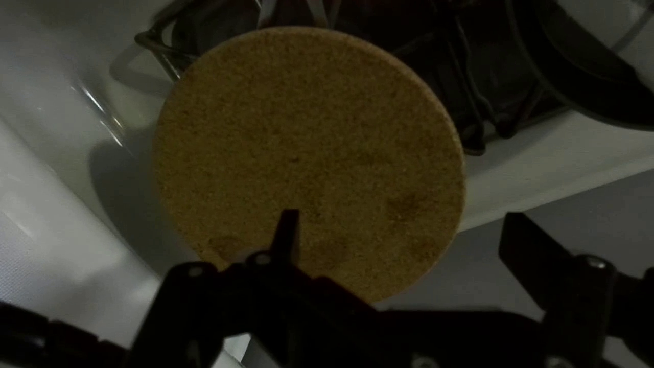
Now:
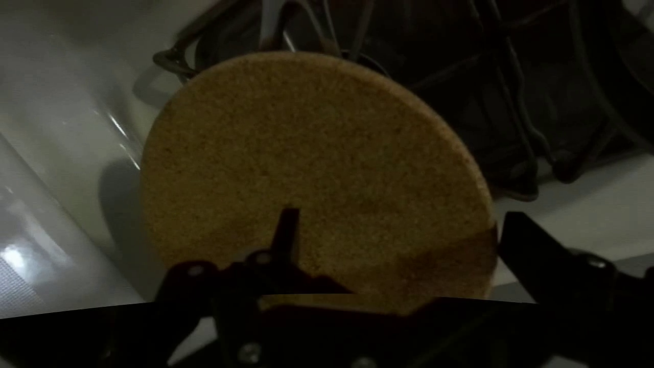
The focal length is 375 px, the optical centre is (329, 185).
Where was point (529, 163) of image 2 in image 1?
[477, 125]
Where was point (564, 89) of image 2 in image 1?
[502, 61]
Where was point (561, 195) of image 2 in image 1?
[502, 151]
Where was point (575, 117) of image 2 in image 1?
[511, 85]
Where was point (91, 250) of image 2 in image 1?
[96, 221]
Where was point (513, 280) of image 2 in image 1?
[466, 225]
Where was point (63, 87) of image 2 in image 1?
[42, 69]
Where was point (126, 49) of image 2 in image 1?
[104, 31]
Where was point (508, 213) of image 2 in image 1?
on the gripper
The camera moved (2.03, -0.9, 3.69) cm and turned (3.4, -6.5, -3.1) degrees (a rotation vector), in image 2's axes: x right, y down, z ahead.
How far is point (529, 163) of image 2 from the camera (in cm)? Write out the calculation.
Match in image 1: (477, 125)
Lens distortion: small
Without the rotation = (477, 125) rotated by (-3.4, 6.5, 3.1) degrees = (530, 155)
Parallax in y = 155 - 163 = -8 px, too small to triangulate
Depth ≈ 26.2 cm
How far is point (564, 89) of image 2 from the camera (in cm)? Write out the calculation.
Match in image 1: (502, 61)
Lens distortion: small
Without the rotation = (502, 61) rotated by (-3.4, 6.5, 3.1) degrees = (559, 89)
Parallax in x = 559 - 564 = -5 px, too small to triangulate
Depth ≈ 23.1 cm
